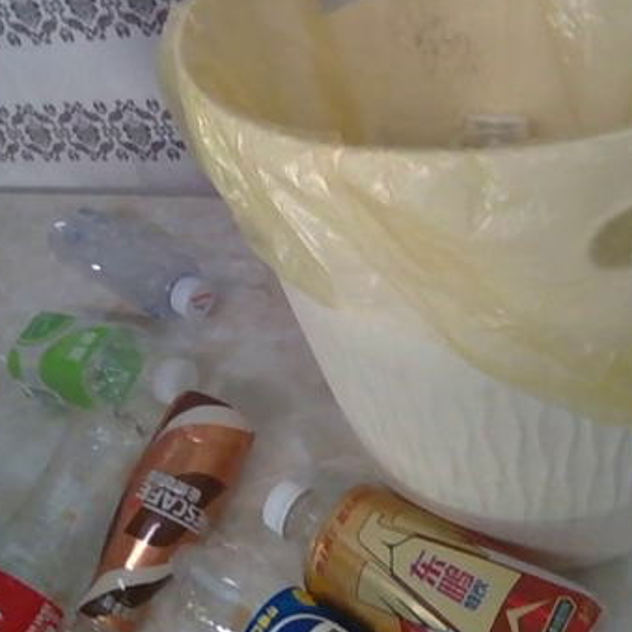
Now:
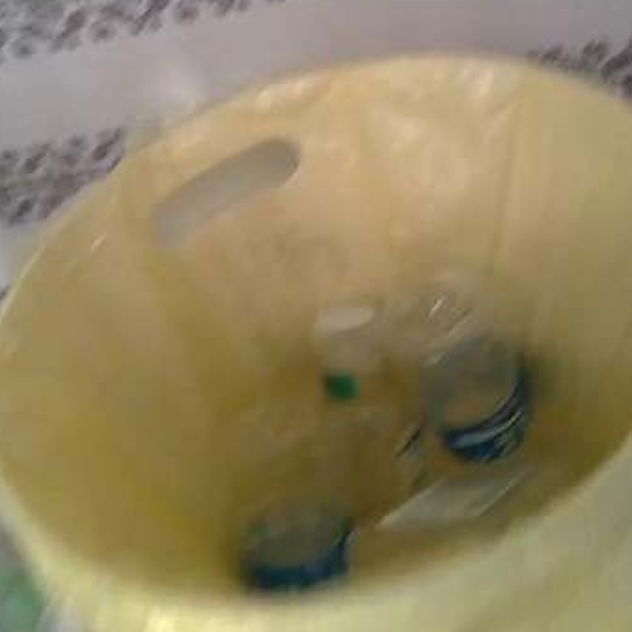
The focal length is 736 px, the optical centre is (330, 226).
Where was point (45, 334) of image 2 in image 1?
[225, 29]
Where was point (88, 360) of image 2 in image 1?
[252, 72]
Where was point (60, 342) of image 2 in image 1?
[235, 42]
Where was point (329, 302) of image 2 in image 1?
[453, 107]
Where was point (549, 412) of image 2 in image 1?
out of view
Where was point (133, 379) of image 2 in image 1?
[281, 112]
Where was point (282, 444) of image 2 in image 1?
hidden
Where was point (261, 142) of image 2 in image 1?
out of view
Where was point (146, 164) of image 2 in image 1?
out of view
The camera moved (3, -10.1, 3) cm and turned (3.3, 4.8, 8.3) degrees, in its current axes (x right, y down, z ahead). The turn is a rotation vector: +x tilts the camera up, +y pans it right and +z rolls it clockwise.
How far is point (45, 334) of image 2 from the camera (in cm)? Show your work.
Match in image 1: (225, 29)
Lens distortion: small
Corrected for the turn = (225, 29) rotated by (-3.3, -4.8, -8.3) degrees = (139, 92)
Parallax in y = 92 - 334 = -242 px
Pixels from centre = 92 - 226 = -134 px
Depth = (focal length × move down - pixels from centre × move ahead) / parallax = (736 × (-10.1) - (-134) × 3) / (-242) = (-7433.6 - (-402)) / (-242) = -7031.6 / (-242) = 29.1 cm
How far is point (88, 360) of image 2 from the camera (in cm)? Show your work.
Match in image 1: (252, 72)
Lens distortion: small
Corrected for the turn = (252, 72) rotated by (-3.3, -4.8, -8.3) degrees = (172, 131)
Parallax in y = 131 - 360 = -229 px
Pixels from centre = 131 - 226 = -95 px
Depth = (focal length × move down - pixels from centre × move ahead) / parallax = (736 × (-10.1) - (-95) × 3) / (-229) = (-7433.6 - (-285)) / (-229) = -7148.6 / (-229) = 31.2 cm
